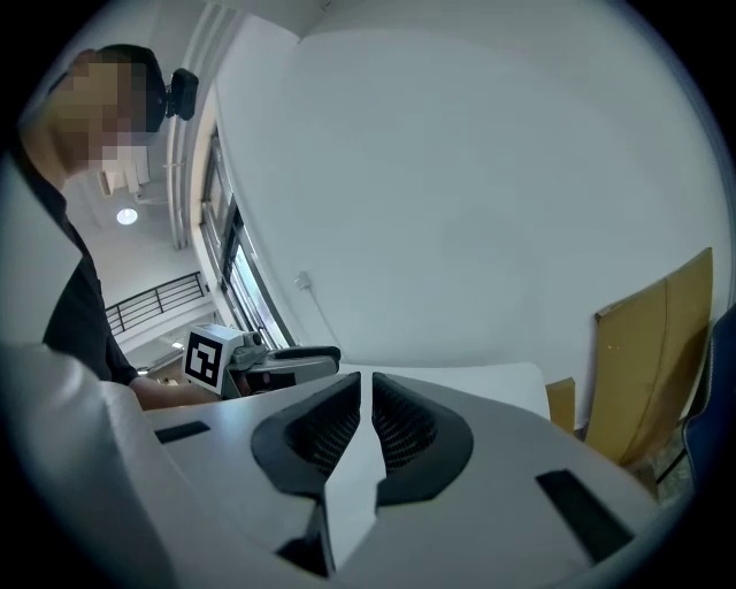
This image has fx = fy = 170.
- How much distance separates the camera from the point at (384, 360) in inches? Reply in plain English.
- It's roughly 30.0 in from the lens.
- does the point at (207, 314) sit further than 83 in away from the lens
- Yes
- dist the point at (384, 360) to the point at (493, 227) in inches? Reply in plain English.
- roughly 26.3 in
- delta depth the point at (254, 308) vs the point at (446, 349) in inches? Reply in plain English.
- Depth difference is 73.9 in.
